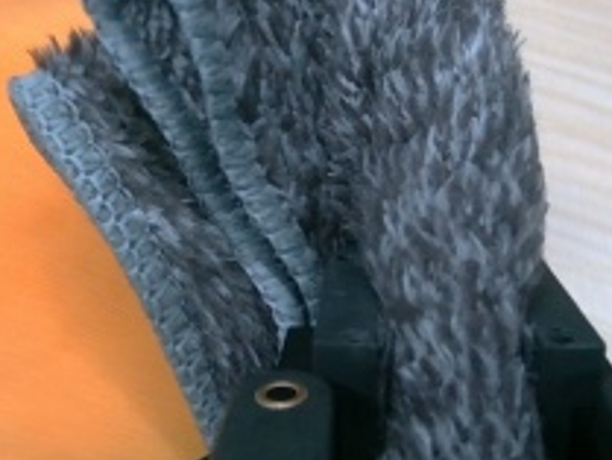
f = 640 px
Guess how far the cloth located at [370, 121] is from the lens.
3.5 in
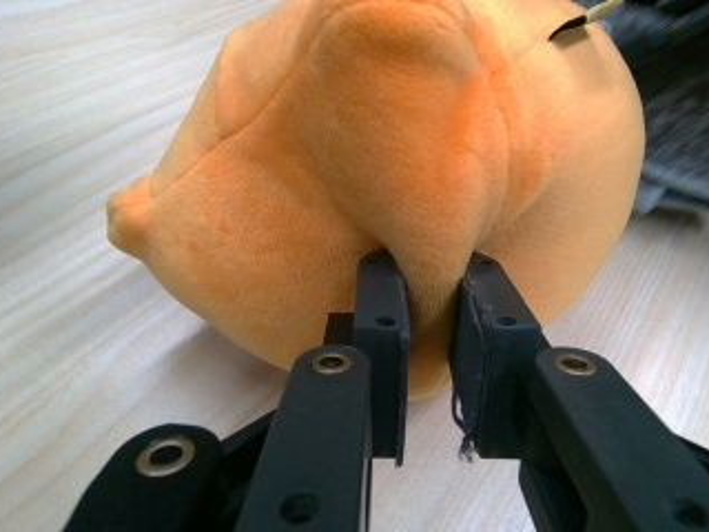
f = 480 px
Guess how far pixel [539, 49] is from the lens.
4.0 in
